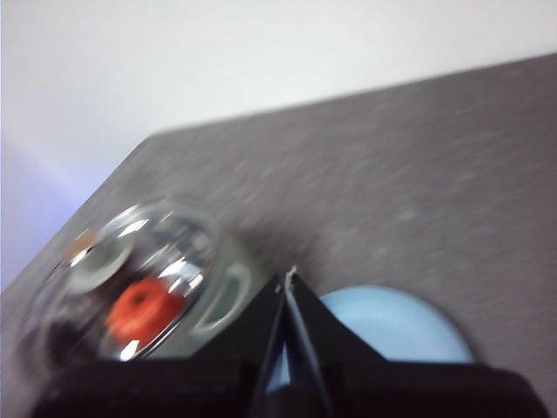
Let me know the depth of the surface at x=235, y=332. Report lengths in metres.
0.089 metres
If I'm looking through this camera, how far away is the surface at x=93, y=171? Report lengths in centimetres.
135.5 centimetres
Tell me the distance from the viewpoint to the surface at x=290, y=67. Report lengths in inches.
31.5 inches
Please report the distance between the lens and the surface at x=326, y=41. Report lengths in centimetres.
73.0 centimetres
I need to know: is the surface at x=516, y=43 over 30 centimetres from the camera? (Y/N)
Y
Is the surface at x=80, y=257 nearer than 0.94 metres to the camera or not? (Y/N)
Y
